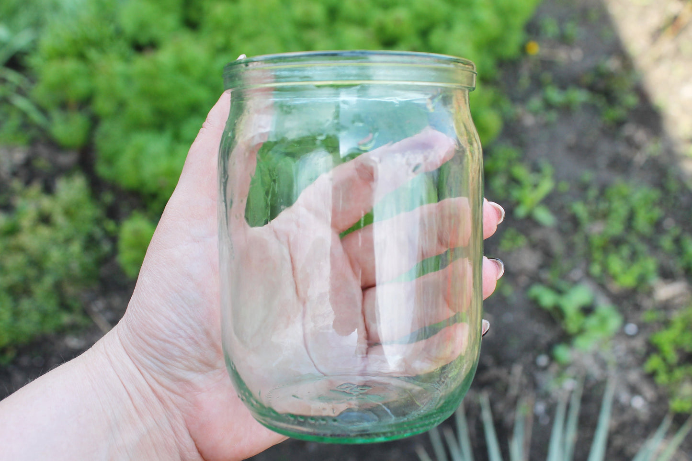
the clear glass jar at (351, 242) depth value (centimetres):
21.3
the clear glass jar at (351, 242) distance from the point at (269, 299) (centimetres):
3.3
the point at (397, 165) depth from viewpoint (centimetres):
20.2
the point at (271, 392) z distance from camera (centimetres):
21.3
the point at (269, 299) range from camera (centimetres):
21.7
